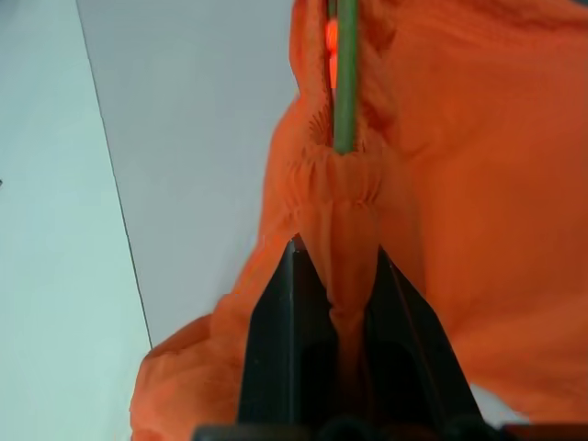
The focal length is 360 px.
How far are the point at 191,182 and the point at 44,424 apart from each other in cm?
24.9

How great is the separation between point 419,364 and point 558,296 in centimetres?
16.4

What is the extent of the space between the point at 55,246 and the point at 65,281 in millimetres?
42

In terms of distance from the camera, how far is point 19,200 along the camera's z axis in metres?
0.403

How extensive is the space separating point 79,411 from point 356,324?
0.338m

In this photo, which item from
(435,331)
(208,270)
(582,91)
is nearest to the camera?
(435,331)

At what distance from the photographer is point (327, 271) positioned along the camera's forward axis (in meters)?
0.067

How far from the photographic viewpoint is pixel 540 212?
0.628ft

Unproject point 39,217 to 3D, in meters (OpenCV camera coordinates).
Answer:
(-0.269, -0.004, 0.383)

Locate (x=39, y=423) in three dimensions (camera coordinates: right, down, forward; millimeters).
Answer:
(-223, 179, 317)

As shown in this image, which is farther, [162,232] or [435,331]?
[162,232]

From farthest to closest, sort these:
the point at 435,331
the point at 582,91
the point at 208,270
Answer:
the point at 208,270, the point at 582,91, the point at 435,331

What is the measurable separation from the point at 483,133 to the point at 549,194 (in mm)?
48

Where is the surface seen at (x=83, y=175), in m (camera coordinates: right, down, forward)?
(-0.216, -0.047, 0.372)

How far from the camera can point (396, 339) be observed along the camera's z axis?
62 millimetres

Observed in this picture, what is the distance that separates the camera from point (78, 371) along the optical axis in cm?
31.5

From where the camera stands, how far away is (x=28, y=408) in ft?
1.071

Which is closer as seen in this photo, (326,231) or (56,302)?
(326,231)

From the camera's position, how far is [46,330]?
34.1cm

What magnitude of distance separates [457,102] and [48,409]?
0.407 m

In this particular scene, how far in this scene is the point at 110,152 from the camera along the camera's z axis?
366 mm

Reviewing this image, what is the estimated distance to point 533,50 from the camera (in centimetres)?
21.2
